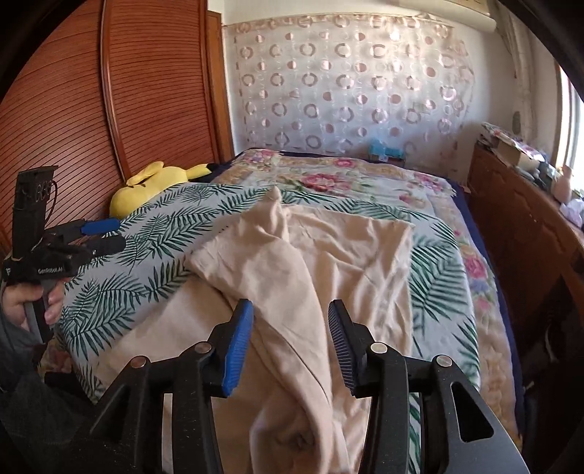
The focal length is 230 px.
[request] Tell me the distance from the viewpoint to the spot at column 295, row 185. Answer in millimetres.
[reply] About 1085 mm
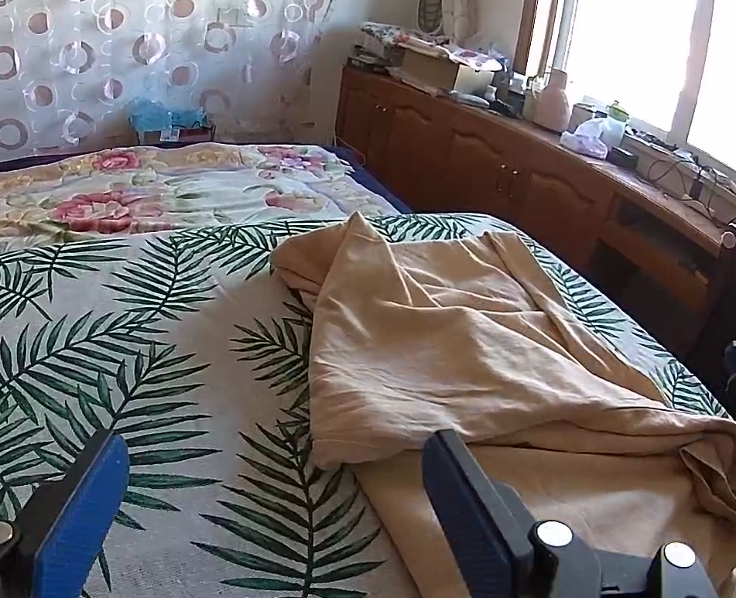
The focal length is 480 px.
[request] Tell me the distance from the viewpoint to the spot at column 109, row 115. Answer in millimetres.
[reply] About 1665 mm
